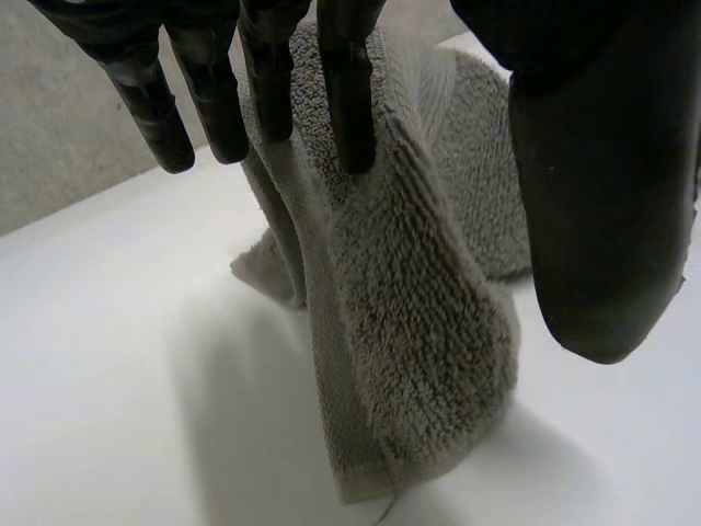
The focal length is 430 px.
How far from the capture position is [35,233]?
55.4 centimetres

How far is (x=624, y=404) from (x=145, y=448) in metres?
0.242

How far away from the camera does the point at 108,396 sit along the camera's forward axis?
0.261 metres

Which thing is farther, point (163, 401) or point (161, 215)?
point (161, 215)

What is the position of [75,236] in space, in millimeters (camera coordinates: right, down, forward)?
(-322, -35, 496)

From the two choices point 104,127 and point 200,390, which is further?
point 104,127

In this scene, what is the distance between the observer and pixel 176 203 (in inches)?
19.23

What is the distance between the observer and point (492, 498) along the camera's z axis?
0.579ft

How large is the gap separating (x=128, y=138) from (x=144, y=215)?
0.222 m

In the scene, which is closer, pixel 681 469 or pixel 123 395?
pixel 681 469

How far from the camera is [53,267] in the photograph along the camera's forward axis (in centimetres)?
43.2

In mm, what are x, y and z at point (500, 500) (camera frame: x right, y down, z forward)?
(61, 96, 175)

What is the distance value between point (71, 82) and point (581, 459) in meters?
0.706

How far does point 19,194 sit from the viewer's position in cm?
59.2

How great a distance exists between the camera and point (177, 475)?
0.697 ft

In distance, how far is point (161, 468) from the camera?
0.713 feet

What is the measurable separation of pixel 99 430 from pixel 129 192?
1.385 ft

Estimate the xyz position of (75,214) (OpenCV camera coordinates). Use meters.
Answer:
(-0.370, -0.070, 0.571)

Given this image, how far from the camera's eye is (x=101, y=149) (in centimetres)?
62.1

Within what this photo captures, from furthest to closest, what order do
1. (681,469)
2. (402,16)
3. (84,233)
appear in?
1. (402,16)
2. (84,233)
3. (681,469)

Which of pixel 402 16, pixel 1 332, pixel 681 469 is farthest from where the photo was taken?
pixel 402 16

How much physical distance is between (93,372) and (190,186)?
0.979 feet

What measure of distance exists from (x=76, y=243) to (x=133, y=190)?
135mm
